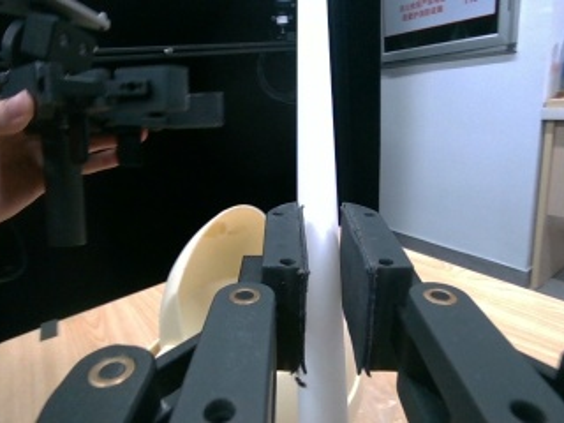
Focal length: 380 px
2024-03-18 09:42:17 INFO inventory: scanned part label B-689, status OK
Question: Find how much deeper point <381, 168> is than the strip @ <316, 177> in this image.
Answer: 1.8 m.

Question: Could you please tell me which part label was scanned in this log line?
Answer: B-689

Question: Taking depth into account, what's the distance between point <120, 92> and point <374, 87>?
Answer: 1.6 m.

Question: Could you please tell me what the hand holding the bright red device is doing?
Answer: The device is black, not red; the hand is simply holding it.

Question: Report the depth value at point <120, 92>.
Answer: 0.2 m.

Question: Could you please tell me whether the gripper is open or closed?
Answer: The gripper's jaws are partly open, with a small gap between them.

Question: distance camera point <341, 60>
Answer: 1.6 m.

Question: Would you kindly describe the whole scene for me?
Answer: Dark gripper jaws reach in from the bottom of the view, on either side of a long white upright object, with a cream-coloured curved object behind them. On the left, a hand holds a black device in front of a dark backdrop. A light wood-toned surface lies below, and a pale wall with a framed sign is on the right.

